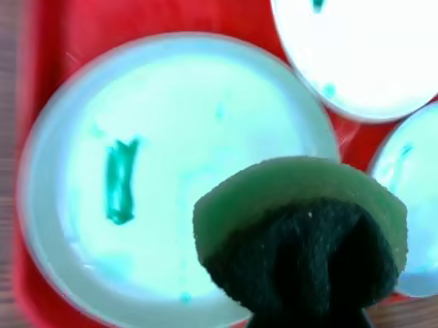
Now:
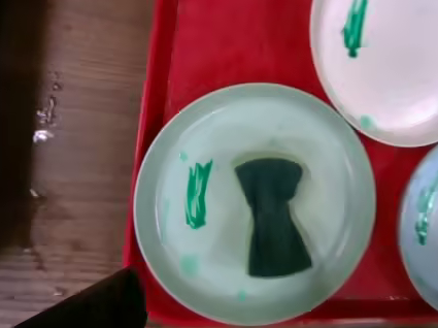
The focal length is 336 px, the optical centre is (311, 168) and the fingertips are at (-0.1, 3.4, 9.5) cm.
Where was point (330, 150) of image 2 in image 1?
[288, 125]
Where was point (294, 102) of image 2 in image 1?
[245, 62]
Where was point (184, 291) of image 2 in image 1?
[107, 302]
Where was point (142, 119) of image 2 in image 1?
[26, 78]
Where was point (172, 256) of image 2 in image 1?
[87, 259]
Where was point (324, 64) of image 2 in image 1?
[282, 14]
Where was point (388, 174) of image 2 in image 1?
[351, 151]
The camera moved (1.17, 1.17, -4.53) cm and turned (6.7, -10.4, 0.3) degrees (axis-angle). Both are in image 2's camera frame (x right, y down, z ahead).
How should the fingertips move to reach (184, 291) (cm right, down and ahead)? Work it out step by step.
In image 1: (107, 302)
Lens distortion: small
Without the rotation = (107, 302) rotated by (-6.7, 10.4, -0.3) degrees = (176, 336)
Shift in y = 336 - 291 = 45 px
Pixels from centre = 336 - 168 = 168 px
Depth = (focal length * move down - pixels from centre * move ahead) / shift = (336 * 1.17 - 168 * (-4.53)) / 45 = (393.12 - (-761.04)) / 45 = 1154.16 / 45 = 25.6 cm
Right of the camera: about -9.8 cm
Down from the camera: about 9.5 cm
Offset = (right, down, depth) - fingertips = (-9.8, 9.5, 25.6) - (-0.1, 3.4, 9.5) = (-9.7, 6.1, 16.1) cm
If I closed now, would that point be between the fingertips? no
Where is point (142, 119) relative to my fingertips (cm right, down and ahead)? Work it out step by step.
In image 1: (26, 78)
Lens distortion: small
Without the rotation = (26, 78) rotated by (-6.7, 10.4, -0.3) degrees = (122, 128)
Shift in x = 122 - 142 = -20 px
Pixels from centre = 122 - 311 = -189 px
Depth = (focal length * move right - pixels from centre * move ahead) / shift = (336 * 1.17 - (-189) * (-4.53)) / (-20) = (393.12 - 856.17) / (-20) = -463.05 / (-20) = 23.2 cm
Right of the camera = (x - centre x) * depth / focal length = (142 - 311) * 23.2 / 336 = -11.7 cm
Down from the camera = (y - centre y) * depth / focal length = (119 - 168) * 23.2 / 336 = -3.4 cm
Offset = (right, down, depth) - fingertips = (-11.7, -3.4, 23.2) - (-0.1, 3.4, 9.5) = (-11.6, -6.8, 13.7) cm
If I closed now, would that point be between the fingertips? no
